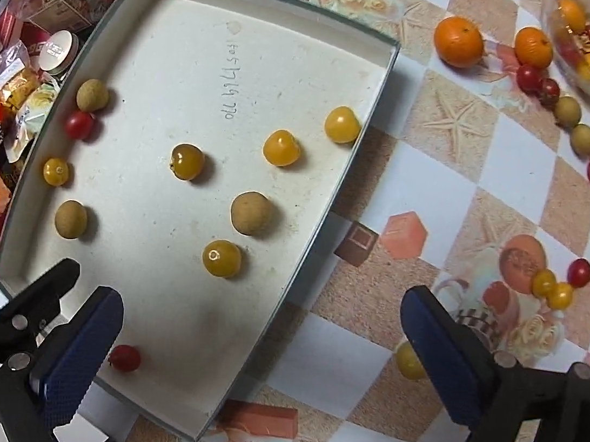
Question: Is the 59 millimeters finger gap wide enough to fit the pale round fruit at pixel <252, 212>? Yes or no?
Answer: yes

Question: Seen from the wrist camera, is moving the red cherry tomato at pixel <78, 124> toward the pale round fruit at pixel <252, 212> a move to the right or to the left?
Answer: right

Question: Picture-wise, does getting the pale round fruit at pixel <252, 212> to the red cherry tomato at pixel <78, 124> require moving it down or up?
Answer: up

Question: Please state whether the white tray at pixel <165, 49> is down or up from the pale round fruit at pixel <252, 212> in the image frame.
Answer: up

